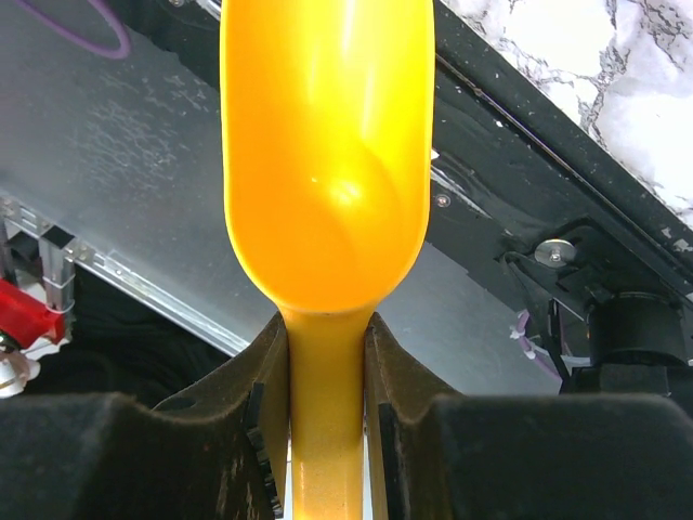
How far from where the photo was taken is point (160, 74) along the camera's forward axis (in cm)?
34.1

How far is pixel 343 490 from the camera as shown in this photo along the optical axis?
0.13 m

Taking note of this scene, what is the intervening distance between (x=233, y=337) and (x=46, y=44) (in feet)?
1.42

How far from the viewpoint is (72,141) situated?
444 millimetres

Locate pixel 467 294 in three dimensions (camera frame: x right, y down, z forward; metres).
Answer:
(0.113, 0.030, 0.409)

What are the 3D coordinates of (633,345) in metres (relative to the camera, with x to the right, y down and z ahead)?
(0.203, 0.058, 0.300)

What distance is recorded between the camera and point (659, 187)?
10.86 inches

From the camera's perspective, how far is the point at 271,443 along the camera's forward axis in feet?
0.29

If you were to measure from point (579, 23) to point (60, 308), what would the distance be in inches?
35.97

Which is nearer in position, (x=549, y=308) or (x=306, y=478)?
(x=306, y=478)

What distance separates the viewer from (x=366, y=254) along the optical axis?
11.9 centimetres

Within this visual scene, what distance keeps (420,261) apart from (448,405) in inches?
14.46

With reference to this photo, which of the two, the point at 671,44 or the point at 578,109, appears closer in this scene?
the point at 671,44

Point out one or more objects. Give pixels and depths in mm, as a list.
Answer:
- yellow-orange scoop (325, 163): 115 mm

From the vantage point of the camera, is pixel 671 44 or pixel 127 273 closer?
pixel 671 44

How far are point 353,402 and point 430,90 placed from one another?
0.09 m

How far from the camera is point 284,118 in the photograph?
11.3 centimetres

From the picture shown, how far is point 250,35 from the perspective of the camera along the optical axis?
0.11 meters
